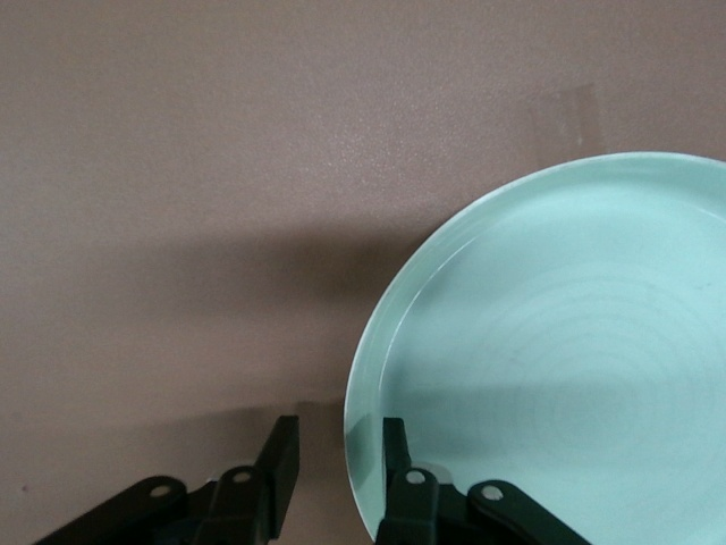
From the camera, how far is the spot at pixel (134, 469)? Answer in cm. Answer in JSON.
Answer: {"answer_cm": 17.7}
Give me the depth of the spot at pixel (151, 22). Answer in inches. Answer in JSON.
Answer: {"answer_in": 5.9}
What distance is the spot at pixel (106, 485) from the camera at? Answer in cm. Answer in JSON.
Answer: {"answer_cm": 17.9}
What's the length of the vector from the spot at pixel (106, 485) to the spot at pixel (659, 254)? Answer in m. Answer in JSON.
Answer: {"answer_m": 0.231}
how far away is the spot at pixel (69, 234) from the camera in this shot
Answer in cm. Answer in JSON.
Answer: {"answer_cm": 16.2}
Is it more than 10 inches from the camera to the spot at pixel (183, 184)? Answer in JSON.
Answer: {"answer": false}
